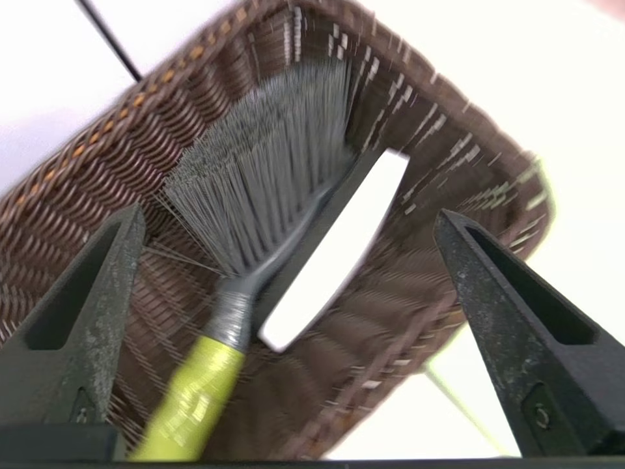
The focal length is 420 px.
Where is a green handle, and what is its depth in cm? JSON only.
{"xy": [185, 419], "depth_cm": 20.4}
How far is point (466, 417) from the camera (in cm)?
26.9
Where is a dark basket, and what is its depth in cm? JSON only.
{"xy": [309, 389], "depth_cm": 21.4}
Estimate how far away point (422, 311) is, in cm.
19.6
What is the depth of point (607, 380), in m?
0.069
